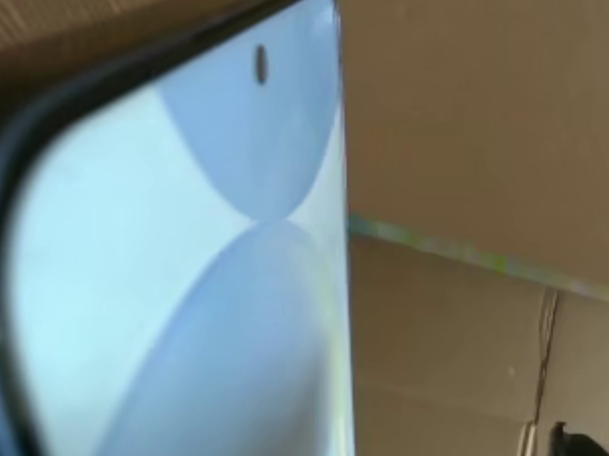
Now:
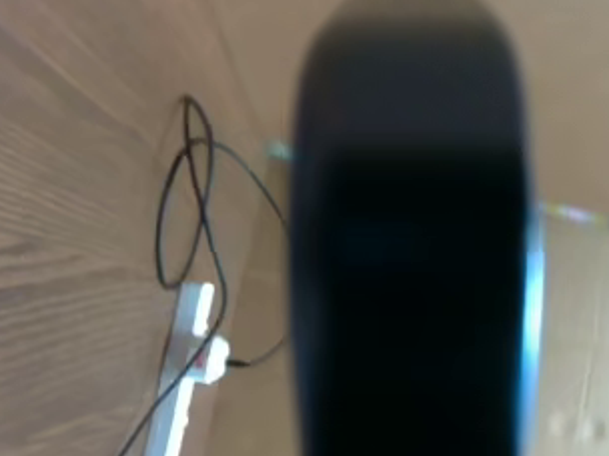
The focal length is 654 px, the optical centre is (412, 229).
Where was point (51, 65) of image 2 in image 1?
out of view
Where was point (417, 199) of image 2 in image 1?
moved
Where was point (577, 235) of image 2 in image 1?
out of view
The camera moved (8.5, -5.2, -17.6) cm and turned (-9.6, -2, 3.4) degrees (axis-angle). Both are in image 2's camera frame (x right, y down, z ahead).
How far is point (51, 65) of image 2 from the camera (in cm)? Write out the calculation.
Same point in image 1: out of view, so can't triangulate
Depth ≈ 35.1 cm
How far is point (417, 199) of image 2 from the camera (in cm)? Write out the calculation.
Same point in image 1: it moved, so can't triangulate
Depth ≈ 5.2 cm
